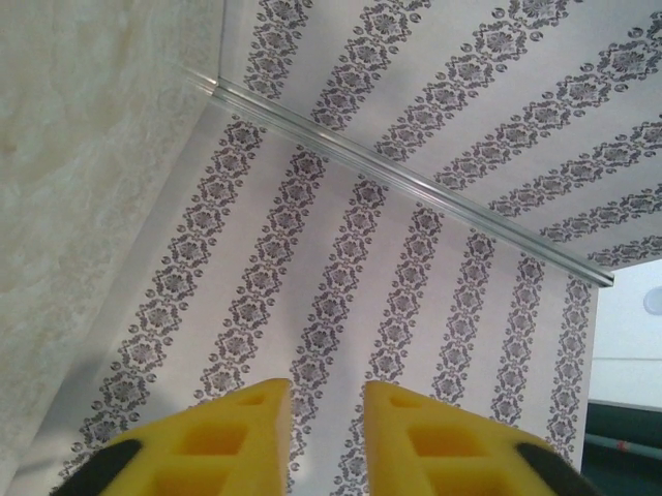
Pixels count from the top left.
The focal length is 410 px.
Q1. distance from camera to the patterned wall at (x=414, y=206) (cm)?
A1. The patterned wall at (x=414, y=206) sits about 84.2 cm away.

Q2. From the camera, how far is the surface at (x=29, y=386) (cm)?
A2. It's about 42.1 cm away.

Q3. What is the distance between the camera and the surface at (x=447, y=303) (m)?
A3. Its depth is about 0.818 m.

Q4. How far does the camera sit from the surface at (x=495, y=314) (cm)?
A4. Approximately 84.7 cm.

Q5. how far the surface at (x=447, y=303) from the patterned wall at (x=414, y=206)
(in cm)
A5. Roughly 20.9 cm.

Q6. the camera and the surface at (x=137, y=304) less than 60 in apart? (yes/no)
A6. yes

